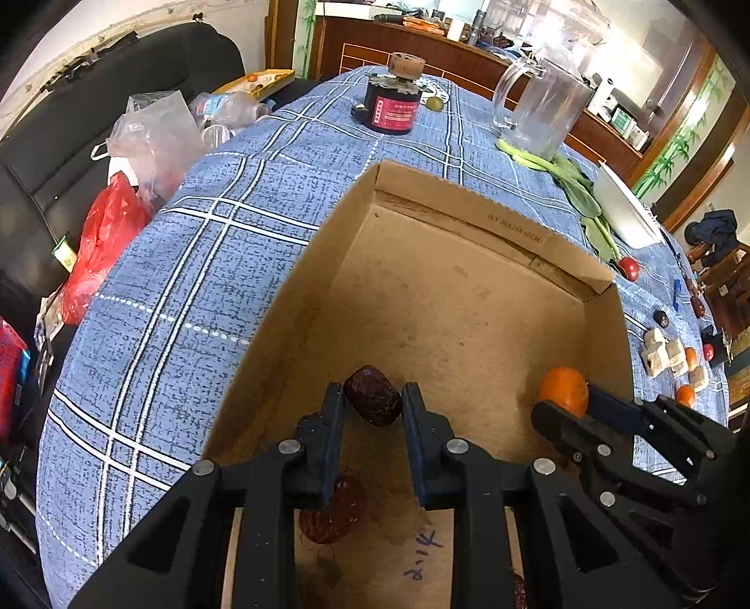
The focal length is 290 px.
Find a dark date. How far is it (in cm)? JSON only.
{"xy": [368, 389], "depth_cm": 11.6}
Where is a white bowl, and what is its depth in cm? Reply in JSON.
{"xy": [608, 193], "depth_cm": 25.4}
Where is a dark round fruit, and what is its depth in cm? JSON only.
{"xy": [326, 525], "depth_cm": 8.9}
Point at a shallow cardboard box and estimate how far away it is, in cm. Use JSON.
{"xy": [420, 280], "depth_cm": 17.1}
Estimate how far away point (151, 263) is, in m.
0.136
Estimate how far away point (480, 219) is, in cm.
17.7
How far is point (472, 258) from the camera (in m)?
0.190
